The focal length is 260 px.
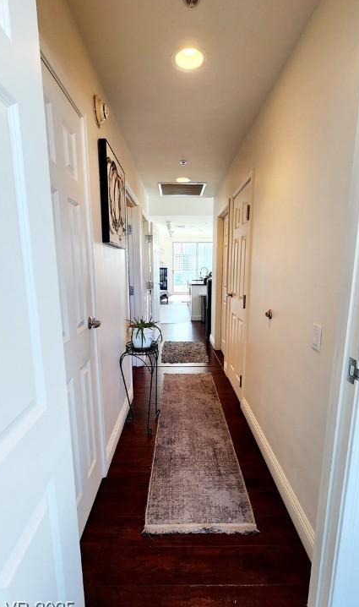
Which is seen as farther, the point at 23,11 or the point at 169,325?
the point at 169,325

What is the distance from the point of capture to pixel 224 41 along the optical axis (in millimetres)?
1317

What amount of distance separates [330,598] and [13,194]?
1518mm

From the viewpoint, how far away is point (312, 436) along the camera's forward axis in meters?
1.21

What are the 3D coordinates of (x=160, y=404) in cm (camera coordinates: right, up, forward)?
(-19, -97, 253)

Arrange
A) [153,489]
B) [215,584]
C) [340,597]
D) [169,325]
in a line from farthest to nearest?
[169,325]
[153,489]
[215,584]
[340,597]

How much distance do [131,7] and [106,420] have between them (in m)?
2.16

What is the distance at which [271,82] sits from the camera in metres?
1.62

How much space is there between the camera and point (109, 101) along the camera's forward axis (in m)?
1.81

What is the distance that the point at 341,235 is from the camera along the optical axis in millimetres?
992

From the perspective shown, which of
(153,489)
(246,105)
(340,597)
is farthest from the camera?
(246,105)

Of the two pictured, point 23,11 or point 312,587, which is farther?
point 312,587

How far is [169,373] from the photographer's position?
10.6 ft

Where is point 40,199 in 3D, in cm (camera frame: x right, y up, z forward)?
(-33, 25, 63)

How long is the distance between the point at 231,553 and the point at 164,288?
885 centimetres

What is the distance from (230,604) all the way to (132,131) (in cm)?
296

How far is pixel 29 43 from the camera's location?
0.59m

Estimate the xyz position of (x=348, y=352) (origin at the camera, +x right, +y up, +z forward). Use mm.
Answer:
(508, -146, 790)

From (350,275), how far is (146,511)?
1.54 meters

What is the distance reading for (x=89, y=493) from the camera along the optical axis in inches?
56.0

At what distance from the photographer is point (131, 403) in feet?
8.35

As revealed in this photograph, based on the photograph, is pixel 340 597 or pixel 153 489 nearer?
pixel 340 597

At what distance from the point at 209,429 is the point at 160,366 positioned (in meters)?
1.42
